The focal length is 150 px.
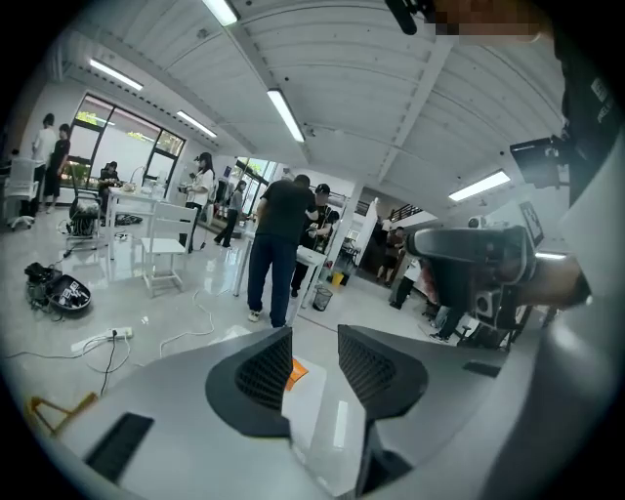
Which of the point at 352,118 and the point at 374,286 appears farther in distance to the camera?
the point at 374,286

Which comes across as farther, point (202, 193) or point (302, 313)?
point (202, 193)

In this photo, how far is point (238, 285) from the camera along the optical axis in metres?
1.555

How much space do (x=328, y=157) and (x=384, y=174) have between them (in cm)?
142.7

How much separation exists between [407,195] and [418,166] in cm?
108.6

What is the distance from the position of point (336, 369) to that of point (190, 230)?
1781 mm

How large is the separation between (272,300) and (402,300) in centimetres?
329.1

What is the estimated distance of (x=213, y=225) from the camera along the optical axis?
412.6cm

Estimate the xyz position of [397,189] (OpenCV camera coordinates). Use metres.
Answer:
(1.996, -1.585, 3.184)

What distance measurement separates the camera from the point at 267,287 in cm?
208.7

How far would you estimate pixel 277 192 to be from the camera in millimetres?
1149

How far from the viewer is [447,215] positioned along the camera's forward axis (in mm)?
2913

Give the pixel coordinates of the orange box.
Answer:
(296,372)

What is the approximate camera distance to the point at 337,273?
3383mm

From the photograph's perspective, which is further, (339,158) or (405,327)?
(339,158)

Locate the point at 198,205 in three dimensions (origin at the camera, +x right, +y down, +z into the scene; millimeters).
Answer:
(-2044, -851, 2097)

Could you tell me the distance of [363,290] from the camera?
3.736 m

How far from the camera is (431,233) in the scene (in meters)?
0.119
